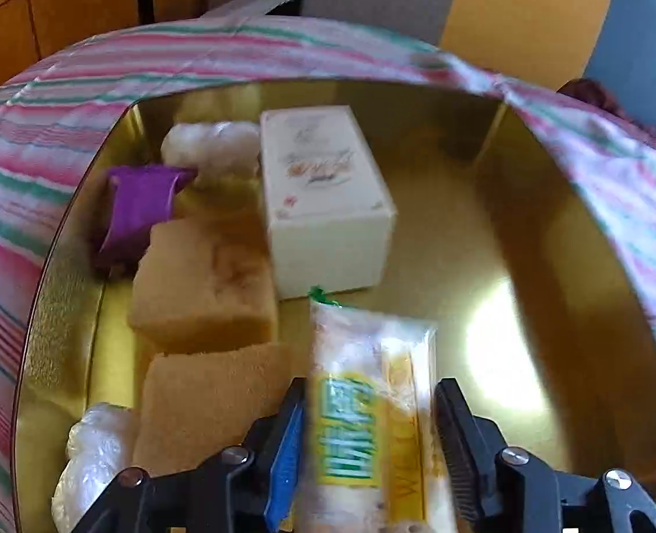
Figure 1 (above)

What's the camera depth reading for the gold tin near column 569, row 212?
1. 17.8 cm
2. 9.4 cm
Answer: 1.
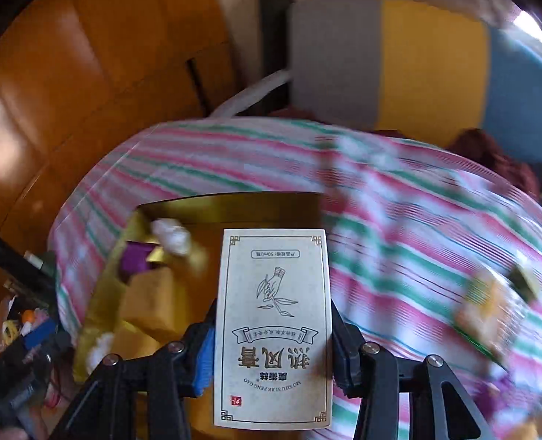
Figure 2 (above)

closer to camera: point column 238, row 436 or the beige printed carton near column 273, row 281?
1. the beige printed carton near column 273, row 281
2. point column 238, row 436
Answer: 1.
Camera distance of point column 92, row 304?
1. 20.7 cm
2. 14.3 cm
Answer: 1.
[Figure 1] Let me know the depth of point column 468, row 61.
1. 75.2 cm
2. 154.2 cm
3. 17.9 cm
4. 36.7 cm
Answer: 1.
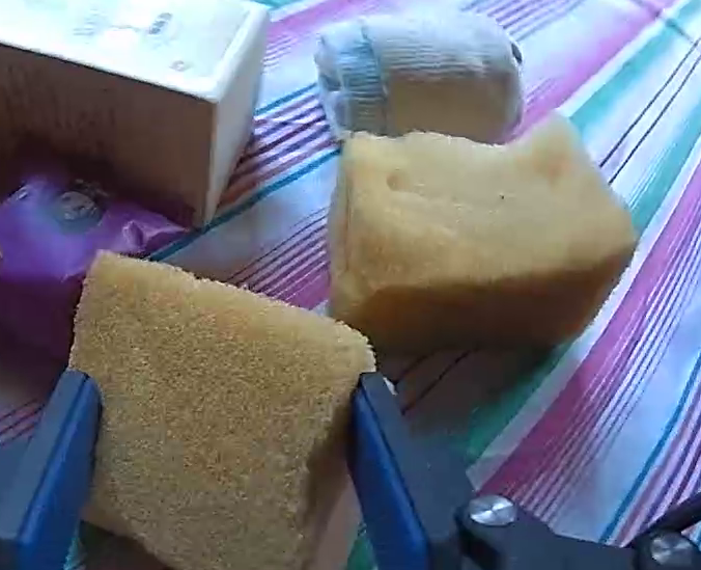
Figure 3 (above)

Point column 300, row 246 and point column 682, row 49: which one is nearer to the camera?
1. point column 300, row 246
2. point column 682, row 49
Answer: 1.
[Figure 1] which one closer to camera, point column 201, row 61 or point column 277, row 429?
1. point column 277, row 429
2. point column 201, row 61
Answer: 1.
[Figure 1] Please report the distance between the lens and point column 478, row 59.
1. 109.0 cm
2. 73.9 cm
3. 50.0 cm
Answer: 2.
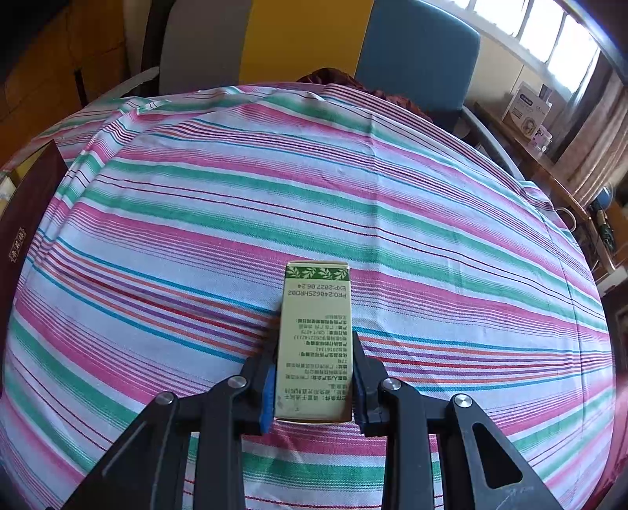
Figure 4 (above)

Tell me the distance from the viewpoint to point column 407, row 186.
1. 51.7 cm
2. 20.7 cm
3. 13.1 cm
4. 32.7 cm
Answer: 2.
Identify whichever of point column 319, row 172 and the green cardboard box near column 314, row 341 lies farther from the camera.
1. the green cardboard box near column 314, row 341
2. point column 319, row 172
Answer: 2.
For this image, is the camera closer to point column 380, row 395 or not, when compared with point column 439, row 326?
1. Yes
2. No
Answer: 1.
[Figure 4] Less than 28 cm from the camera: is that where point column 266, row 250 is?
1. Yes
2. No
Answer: 1.
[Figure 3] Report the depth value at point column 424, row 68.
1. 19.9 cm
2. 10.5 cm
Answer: 1.
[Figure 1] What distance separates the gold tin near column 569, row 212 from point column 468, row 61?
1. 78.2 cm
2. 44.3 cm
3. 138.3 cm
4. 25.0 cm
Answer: 1.
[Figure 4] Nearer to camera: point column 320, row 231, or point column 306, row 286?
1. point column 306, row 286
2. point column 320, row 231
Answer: 1.
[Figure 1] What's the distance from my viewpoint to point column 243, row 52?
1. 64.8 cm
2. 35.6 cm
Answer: 2.
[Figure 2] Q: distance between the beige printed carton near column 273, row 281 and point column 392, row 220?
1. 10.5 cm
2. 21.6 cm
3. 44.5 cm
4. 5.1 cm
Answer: 2.
